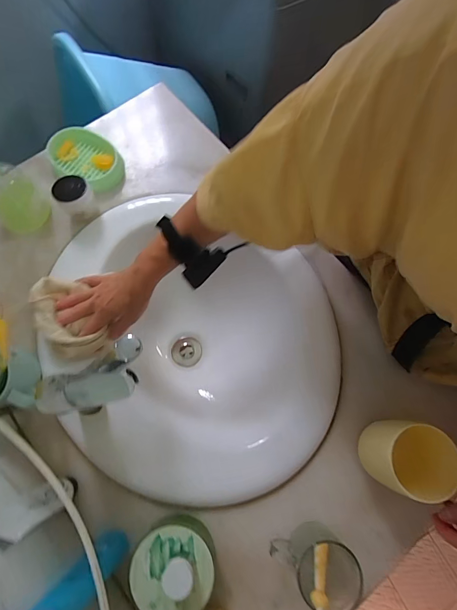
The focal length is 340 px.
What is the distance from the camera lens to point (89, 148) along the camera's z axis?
0.628 m

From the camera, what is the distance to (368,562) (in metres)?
0.439

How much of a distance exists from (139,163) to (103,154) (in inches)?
2.59

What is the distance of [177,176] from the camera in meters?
0.624

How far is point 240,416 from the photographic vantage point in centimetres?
54.0

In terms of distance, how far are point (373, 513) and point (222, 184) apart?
0.476 m

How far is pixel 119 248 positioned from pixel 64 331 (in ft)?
0.556

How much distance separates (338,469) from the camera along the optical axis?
481mm

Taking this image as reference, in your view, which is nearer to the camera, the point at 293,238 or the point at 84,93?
the point at 293,238

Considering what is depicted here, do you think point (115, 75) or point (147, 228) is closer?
point (147, 228)

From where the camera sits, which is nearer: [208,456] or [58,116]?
[208,456]

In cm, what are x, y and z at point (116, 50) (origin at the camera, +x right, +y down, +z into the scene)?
(-38.7, -87.7, 115.8)

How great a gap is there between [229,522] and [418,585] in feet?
3.606

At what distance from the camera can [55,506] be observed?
1.337ft

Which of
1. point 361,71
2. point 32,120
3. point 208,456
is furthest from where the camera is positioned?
point 32,120

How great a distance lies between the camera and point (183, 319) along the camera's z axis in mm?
683

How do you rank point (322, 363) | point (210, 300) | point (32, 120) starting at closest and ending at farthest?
1. point (322, 363)
2. point (210, 300)
3. point (32, 120)

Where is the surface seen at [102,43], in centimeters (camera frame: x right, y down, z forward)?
(-42.0, -86.9, 111.9)

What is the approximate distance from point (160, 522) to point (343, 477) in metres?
0.261

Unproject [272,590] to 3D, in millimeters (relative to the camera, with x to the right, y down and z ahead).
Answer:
(59, 381, 449)

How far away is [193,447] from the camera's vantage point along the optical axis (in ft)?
1.596

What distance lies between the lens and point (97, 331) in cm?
49.0

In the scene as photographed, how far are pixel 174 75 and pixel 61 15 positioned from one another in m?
0.372
